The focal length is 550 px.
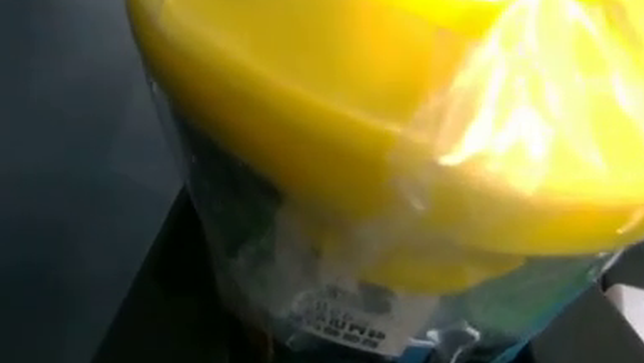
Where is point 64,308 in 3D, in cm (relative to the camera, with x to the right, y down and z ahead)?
(-10.6, 5.2, 22.5)

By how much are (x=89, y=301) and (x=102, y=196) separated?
1.95 inches

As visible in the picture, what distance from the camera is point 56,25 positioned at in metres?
0.30

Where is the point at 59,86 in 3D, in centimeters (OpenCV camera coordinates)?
(-13.6, -4.9, 27.7)

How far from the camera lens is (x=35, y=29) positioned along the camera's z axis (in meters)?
0.29

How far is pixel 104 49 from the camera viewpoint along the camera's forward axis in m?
0.29

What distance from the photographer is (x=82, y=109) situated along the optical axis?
0.27 meters

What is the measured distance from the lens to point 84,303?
0.23 m

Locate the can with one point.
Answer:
(440,92)

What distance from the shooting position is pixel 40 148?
10.12 inches

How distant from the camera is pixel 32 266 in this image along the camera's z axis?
9.08 inches

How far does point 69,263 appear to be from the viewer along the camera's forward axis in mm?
234
